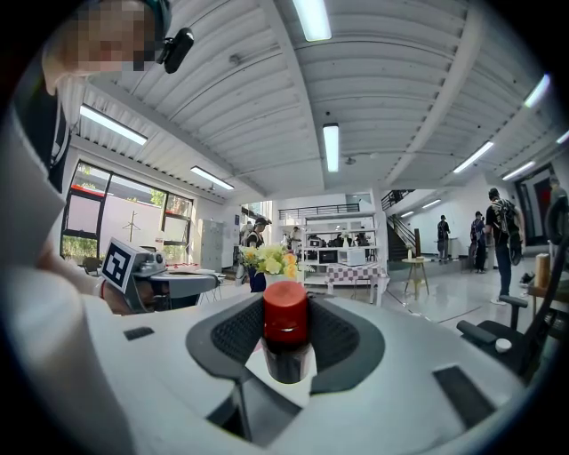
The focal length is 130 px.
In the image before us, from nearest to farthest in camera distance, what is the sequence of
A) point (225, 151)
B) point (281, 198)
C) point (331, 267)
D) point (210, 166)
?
point (331, 267) → point (225, 151) → point (210, 166) → point (281, 198)

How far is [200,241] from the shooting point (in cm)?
375.4

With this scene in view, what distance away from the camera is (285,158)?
8.919 feet

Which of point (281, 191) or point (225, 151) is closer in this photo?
point (225, 151)

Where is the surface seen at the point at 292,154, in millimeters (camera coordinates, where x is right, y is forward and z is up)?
(152, 2558, 1439)

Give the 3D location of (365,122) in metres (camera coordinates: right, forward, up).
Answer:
(1.272, 1.605, 1.603)

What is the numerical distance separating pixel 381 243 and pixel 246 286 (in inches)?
151.64

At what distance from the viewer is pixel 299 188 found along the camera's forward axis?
13.646ft

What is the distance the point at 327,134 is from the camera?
156.1 centimetres

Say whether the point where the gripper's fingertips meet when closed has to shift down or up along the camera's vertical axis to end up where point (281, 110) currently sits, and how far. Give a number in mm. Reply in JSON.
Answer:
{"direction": "up", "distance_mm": 1651}

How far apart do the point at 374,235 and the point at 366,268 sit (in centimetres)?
214.1

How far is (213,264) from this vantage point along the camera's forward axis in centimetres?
413.3

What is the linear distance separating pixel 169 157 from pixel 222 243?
3260mm

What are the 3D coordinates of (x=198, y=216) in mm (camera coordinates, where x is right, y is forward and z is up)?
(-2942, 4138, 275)

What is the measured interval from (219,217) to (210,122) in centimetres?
391.8

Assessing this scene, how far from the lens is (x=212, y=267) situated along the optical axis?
13.303ft

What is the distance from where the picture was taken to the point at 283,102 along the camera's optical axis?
1.42m

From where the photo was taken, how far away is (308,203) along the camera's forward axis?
214.55 inches

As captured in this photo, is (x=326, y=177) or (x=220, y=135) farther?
(x=326, y=177)

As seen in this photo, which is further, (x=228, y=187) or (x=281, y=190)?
(x=281, y=190)

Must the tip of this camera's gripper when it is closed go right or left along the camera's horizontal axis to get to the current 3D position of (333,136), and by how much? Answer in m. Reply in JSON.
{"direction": "right", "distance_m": 0.679}

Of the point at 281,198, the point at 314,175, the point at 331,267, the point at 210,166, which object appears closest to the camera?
the point at 331,267

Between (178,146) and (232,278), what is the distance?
12.612 ft

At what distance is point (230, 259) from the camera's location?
4.96 meters

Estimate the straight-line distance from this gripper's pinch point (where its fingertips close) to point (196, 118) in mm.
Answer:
2546

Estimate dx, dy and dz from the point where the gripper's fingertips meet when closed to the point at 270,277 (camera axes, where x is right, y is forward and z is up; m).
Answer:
(-0.039, 0.321, -0.125)

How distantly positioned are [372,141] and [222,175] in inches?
141.04
